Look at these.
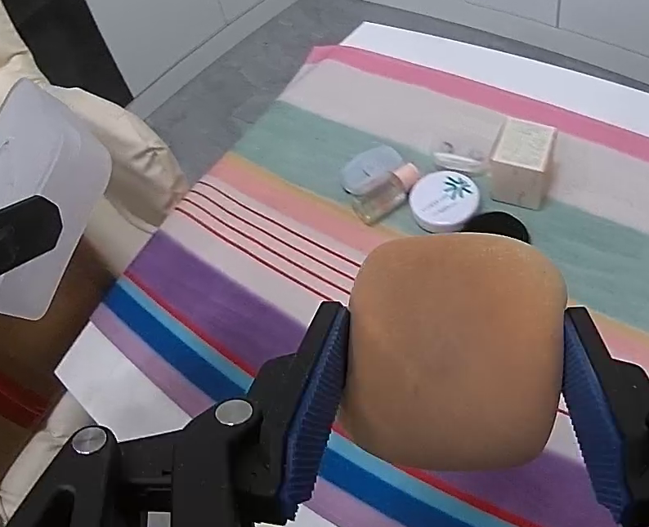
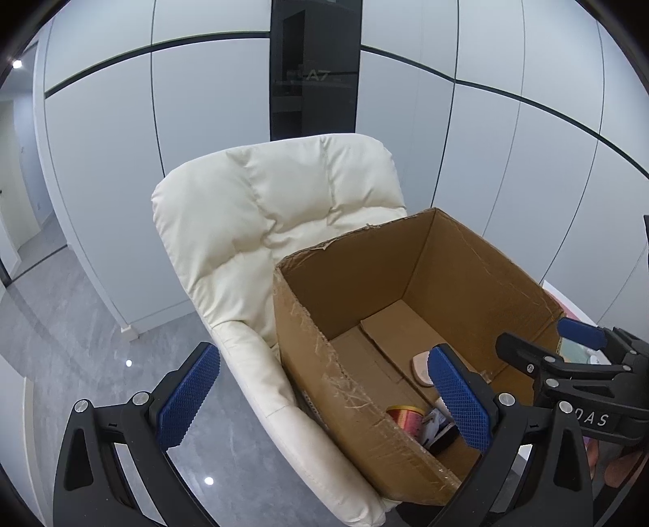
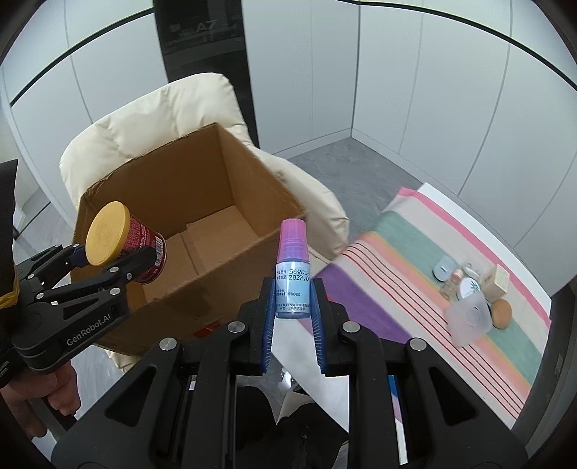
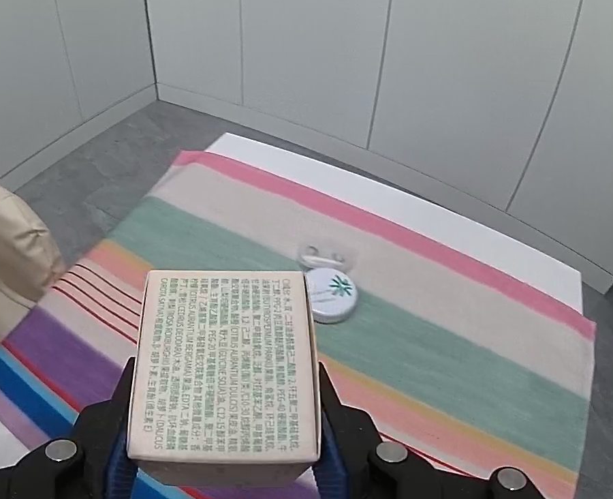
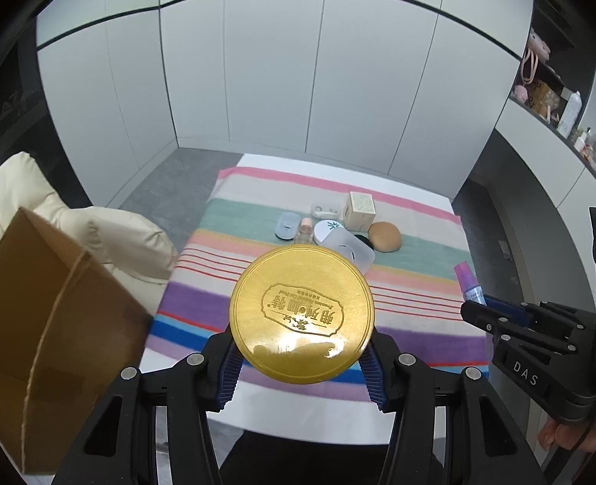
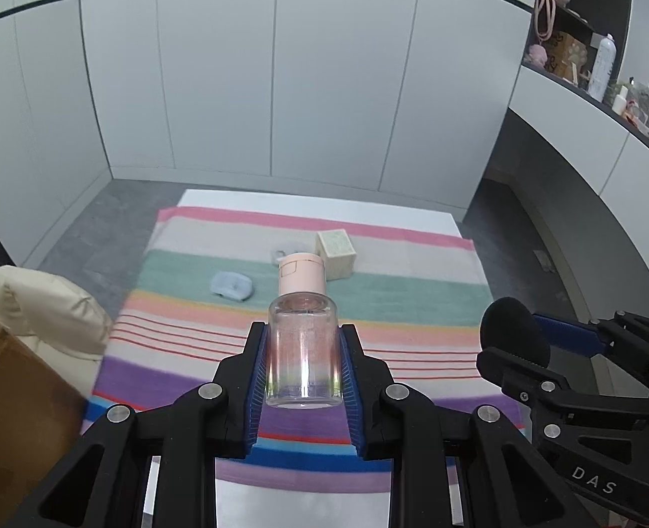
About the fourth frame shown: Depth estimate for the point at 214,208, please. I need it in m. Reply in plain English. Depth: 0.472 m.
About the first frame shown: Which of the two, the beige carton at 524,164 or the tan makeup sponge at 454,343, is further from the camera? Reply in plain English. The beige carton is deeper.
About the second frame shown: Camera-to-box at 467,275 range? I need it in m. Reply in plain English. Its depth is about 0.358 m.
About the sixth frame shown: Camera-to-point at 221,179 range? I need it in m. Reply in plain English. Estimated at 1.292 m.
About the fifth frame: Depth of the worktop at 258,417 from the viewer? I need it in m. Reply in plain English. The depth is 0.227 m.
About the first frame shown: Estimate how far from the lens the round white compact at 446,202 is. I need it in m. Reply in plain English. Approximately 0.389 m.
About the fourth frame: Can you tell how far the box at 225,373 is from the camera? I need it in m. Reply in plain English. I'd say 0.090 m.
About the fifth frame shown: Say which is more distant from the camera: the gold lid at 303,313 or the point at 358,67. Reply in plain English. Farther: the point at 358,67
